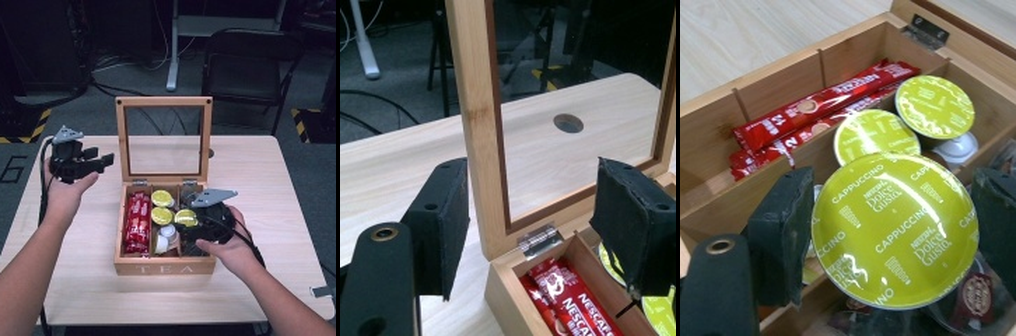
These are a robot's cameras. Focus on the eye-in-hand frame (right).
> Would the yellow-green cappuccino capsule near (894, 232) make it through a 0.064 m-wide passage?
yes
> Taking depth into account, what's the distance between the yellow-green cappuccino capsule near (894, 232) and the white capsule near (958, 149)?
around 0.151 m
